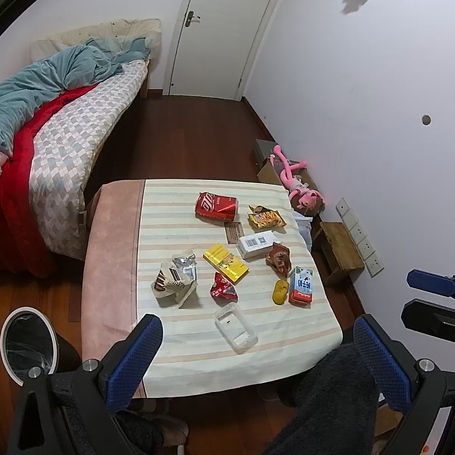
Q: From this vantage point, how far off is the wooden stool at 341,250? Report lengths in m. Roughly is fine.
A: 1.08
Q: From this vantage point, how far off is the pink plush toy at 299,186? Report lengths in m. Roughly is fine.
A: 1.25
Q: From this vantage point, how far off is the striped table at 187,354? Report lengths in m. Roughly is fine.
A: 0.41
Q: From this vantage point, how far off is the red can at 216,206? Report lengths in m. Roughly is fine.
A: 0.59
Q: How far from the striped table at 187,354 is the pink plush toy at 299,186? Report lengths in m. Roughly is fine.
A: 1.07
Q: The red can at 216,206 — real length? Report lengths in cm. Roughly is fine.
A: 11
